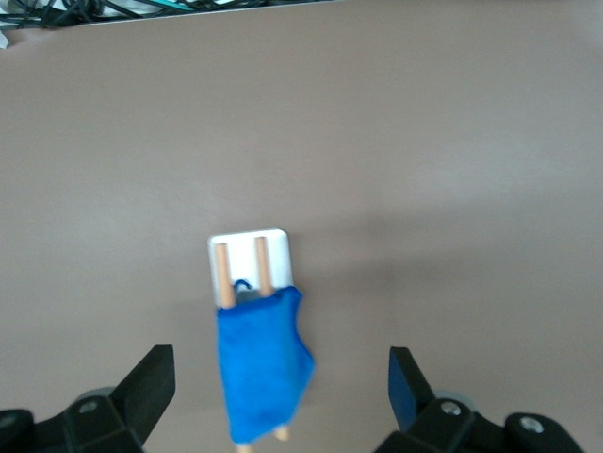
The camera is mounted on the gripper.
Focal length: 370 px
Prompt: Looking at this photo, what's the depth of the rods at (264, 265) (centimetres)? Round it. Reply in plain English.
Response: Roughly 42 centimeters from the viewpoint.

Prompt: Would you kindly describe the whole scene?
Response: A blue cloth lies over a pair of light wooden rods next to a white, rounded-corner piece on a plain greyish-beige surface. Two black gripper fingers reach in from the bottom corners. A tangle of dark cables is visible along the top left edge.

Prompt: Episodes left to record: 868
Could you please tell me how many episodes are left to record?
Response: There are 868 episodes left to record.

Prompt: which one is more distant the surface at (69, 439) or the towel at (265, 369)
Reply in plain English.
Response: I'd go with the towel at (265, 369).

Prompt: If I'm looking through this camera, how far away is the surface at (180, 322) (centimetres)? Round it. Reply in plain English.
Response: Roughly 52 centimeters from the viewpoint.

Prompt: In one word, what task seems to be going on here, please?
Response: Hanging

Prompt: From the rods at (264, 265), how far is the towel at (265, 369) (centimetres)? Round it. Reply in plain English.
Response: They're about 11 centimeters apart.

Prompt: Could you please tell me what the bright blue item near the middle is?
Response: A piece of cloth

